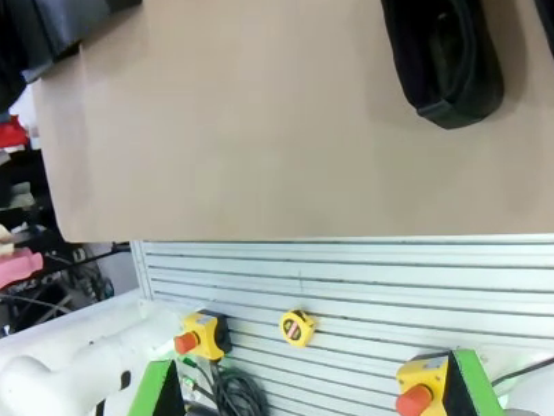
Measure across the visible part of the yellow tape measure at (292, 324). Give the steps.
Actual size ≈ 6.1 cm
Edge pixels: (282, 317), (311, 338)
Size in pixels = √((311 − 282)² + (338 − 317)²) = 36 px
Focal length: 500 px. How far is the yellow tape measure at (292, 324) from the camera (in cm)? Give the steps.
Distance = focal length × actual size ÷ size in pixels = 500 × 6.1 ÷ 36 = 84.7 cm
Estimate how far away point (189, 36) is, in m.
0.630
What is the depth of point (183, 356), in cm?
97.7
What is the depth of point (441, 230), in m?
0.470
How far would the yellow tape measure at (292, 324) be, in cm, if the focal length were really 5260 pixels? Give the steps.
Distance = focal length × actual size ÷ size in pixels = 5260 × 6.1 ÷ 36 = 891.3 cm
